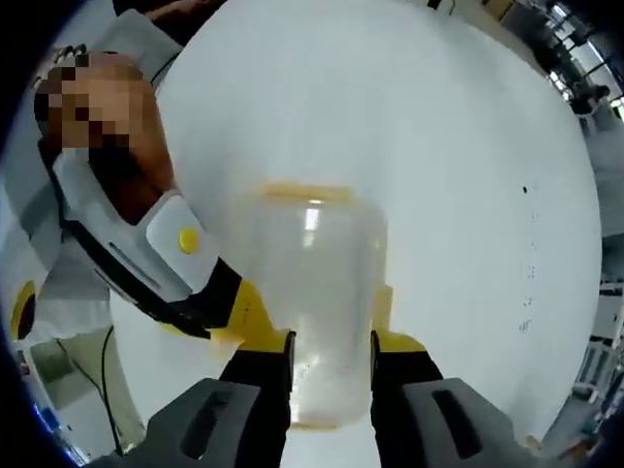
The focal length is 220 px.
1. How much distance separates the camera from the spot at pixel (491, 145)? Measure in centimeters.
Roughly 21.5 centimeters.
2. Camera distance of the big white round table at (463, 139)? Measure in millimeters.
Roughly 215 millimeters.
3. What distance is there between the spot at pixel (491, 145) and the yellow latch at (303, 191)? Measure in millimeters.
Roughly 277 millimeters.
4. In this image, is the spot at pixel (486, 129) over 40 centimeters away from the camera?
No.
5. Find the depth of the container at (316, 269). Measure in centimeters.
Roughly 20.3 centimeters.
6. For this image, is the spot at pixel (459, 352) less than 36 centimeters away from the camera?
Yes.
